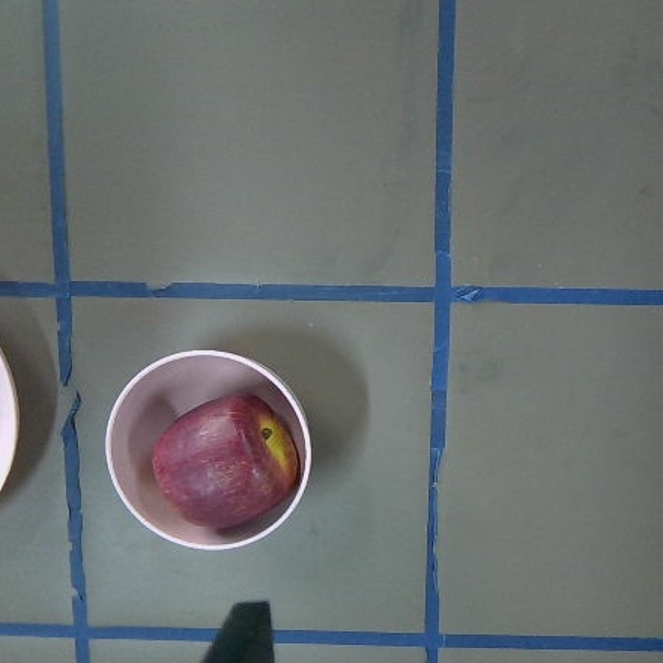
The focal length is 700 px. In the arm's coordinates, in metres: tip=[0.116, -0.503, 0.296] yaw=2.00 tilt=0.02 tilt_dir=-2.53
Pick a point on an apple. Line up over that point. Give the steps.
Apple: pixel (226, 459)
Where the gripper would land: (452, 411)
Error right in the picture ≈ -0.128 m
Error up in the picture ≈ -0.013 m
Picture right, in the arm's axes = (cos(yaw), sin(yaw)) = (cos(2.00), sin(2.00)) = (-0.416, 0.909)
Picture up, in the arm's axes = (-sin(yaw), cos(yaw)) = (-0.909, -0.416)
Move = error right × picture right + error up × picture up = -0.128 × (-0.416, 0.909) + (-0.013) × (-0.909, -0.416) = (0.065, -0.111) m
Goal = tip + move = (0.116, -0.503) + (0.065, -0.111) = (0.181, -0.614) m
Length of the move = √(0.065² + (-0.111)²) = 0.129 m
Already lined up (within 0.02 m)? 0.129 ≥ 0.02, so no
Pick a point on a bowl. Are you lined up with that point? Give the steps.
Bowl: pixel (187, 379)
Where the gripper would land: (452, 411)
Error right in the picture ≈ -0.169 m
Error up in the picture ≈ 0.026 m
Picture right, in the arm's axes = (cos(yaw), sin(yaw)) = (cos(2.00), sin(2.00)) = (-0.416, 0.909)
Picture up, in the arm's axes = (-sin(yaw), cos(yaw)) = (-0.909, -0.416)
Move = error right × picture right + error up × picture up = -0.169 × (-0.416, 0.909) + 0.026 × (-0.909, -0.416) = (0.047, -0.164) m
Goal = tip + move = (0.116, -0.503) + (0.047, -0.164) = (0.163, -0.667) m
Length of the move = √(0.047² + (-0.164)²) = 0.171 m
Lined up (within 0.02 m)? 0.171 ≥ 0.02, so no
